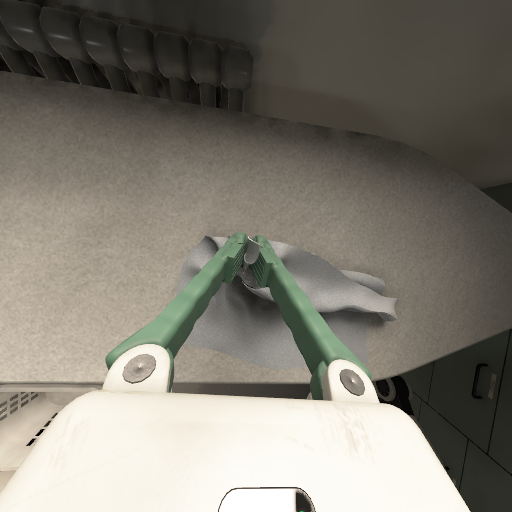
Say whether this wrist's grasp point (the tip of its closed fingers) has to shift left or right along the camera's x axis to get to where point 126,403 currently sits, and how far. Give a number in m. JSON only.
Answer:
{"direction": "left", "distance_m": 0.024}

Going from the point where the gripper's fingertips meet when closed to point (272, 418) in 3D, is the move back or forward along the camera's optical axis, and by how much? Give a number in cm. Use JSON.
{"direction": "back", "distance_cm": 12.9}

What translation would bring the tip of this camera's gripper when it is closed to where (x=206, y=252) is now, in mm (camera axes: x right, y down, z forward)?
(-58, 2, 67)

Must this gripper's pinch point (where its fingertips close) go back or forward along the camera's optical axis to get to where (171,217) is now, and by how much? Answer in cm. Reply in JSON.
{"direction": "forward", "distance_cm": 6.1}

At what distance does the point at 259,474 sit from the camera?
39mm

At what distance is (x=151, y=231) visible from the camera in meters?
0.237

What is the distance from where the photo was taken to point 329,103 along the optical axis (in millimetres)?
432

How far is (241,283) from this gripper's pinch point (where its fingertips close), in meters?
0.089

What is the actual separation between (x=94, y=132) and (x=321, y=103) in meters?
0.459

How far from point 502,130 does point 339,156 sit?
22.87 inches

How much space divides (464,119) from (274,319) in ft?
2.160

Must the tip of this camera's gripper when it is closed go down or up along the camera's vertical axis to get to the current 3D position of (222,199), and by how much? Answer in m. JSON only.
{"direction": "up", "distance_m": 0.068}

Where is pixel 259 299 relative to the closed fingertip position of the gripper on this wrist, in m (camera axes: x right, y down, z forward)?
(0.013, 0.068, 0.080)

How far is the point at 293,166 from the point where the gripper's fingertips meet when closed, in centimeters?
14.8

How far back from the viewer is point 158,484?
0.035 m

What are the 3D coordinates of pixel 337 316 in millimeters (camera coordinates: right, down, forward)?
(121, 90, 274)

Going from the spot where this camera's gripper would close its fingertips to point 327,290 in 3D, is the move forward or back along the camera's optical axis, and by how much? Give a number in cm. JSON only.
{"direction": "forward", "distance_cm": 6.9}

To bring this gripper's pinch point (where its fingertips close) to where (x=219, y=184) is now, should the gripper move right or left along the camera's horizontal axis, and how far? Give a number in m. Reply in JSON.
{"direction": "left", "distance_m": 0.040}

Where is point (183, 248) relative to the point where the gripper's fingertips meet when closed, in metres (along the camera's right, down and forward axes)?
(-0.088, -0.003, 0.066)

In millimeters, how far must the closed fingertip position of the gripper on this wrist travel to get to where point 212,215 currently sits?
95
